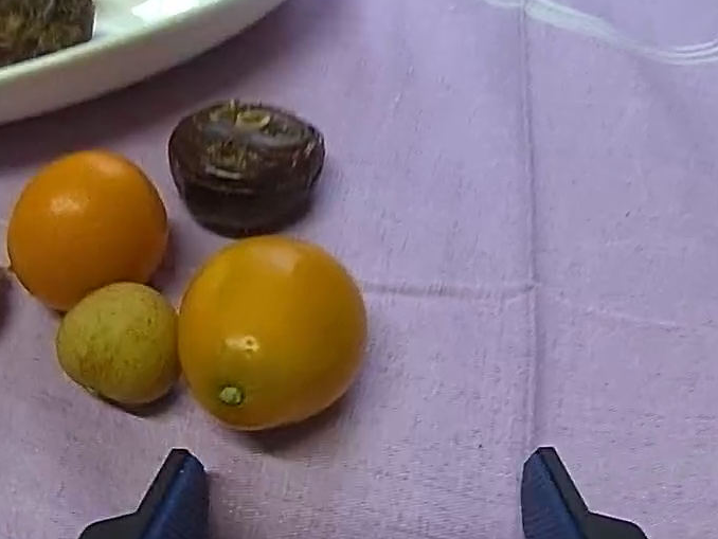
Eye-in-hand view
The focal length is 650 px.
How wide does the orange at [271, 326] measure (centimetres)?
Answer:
3.5 cm.
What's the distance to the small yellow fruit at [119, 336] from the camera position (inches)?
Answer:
4.9 in.
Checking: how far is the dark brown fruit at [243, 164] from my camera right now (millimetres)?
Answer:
157 mm.
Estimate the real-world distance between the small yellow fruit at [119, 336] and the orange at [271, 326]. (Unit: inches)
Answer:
1.3 in.
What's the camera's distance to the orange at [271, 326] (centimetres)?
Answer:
11.5 cm.
